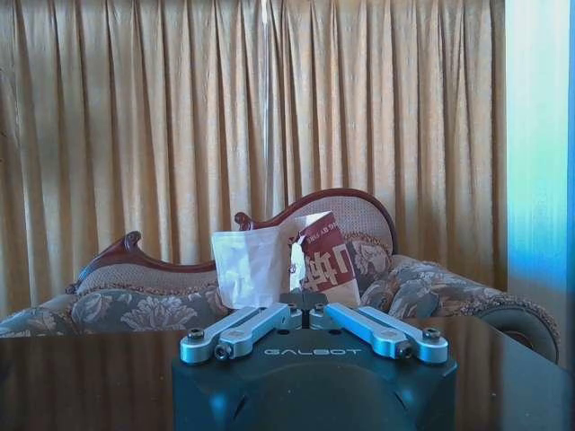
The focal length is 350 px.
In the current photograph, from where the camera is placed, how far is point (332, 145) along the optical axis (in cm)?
239.1

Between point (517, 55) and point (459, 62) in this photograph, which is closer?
point (517, 55)

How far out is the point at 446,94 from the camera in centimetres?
241.5

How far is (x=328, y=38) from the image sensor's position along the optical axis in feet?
7.733

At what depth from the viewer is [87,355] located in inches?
21.59

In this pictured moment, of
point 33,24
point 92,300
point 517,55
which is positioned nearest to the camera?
point 92,300

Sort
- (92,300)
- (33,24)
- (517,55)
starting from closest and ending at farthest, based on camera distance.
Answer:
(92,300) → (517,55) → (33,24)

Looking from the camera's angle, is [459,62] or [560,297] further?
[459,62]

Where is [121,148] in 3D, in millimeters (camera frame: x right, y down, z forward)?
(-1064, -452, 2294)

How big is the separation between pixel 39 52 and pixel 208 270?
1822 mm

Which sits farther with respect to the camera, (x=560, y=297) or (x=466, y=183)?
(x=466, y=183)

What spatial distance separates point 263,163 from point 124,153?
91.6 cm

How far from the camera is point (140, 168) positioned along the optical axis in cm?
230.3

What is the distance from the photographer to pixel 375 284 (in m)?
1.437

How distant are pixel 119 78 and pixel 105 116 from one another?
260mm

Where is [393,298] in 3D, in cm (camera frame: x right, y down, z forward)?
(38.6, 28.6, 123.3)

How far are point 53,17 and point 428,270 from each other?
104.60 inches

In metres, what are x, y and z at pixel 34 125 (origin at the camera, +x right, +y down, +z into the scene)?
(-1.608, -0.595, 2.244)

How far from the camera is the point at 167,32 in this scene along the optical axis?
2.265 metres

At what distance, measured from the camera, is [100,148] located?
2.285m

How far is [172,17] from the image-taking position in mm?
2260

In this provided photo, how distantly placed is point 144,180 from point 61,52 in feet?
3.160

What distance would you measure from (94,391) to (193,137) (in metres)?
2.036
